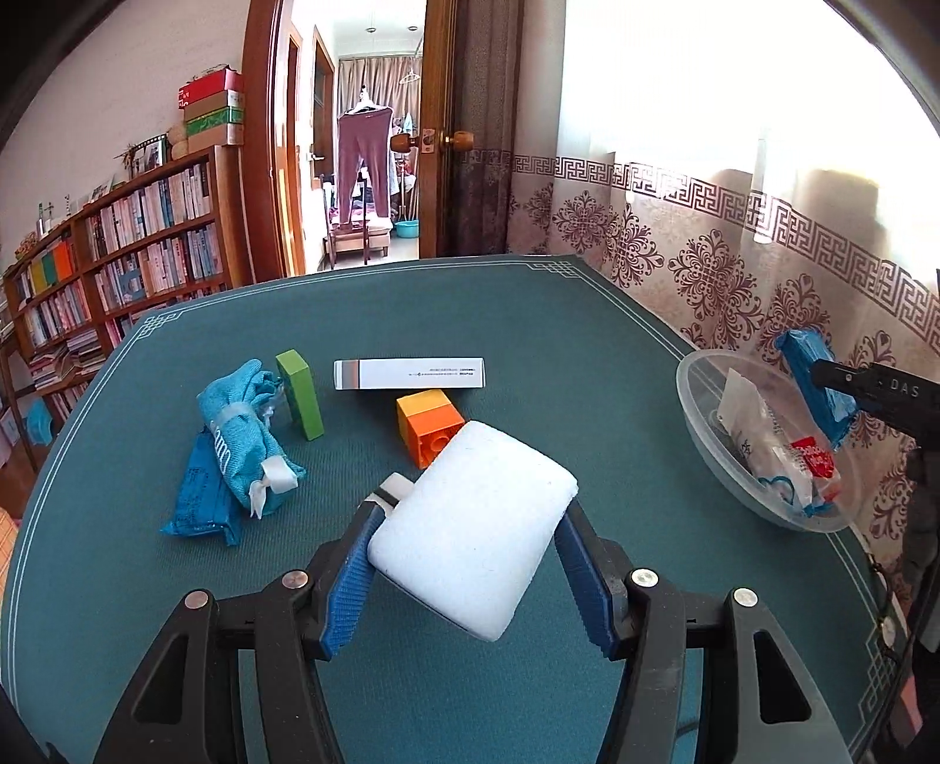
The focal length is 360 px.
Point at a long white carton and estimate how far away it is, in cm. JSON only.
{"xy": [410, 374], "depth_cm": 23.6}
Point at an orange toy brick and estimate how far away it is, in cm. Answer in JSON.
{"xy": [426, 426], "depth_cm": 21.8}
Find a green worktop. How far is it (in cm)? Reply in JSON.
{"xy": [559, 329], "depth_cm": 38.3}
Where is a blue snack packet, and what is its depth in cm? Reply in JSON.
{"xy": [203, 500], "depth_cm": 17.0}
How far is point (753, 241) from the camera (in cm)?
26.5
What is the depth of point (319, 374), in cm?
30.1
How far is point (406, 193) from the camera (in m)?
3.62
